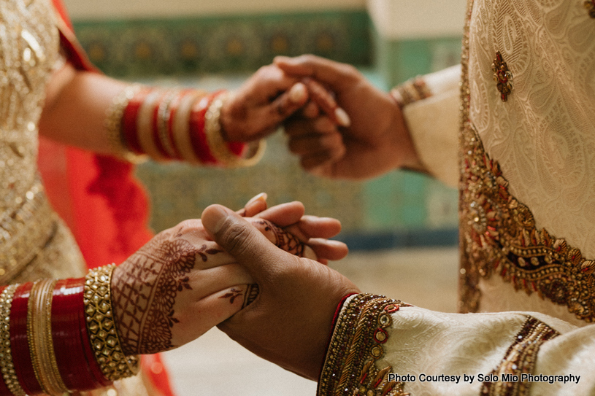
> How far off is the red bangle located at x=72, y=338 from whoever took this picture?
47.4 cm.
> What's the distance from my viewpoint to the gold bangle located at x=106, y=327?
47.4 cm.
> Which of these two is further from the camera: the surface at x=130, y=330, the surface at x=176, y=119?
The surface at x=176, y=119.
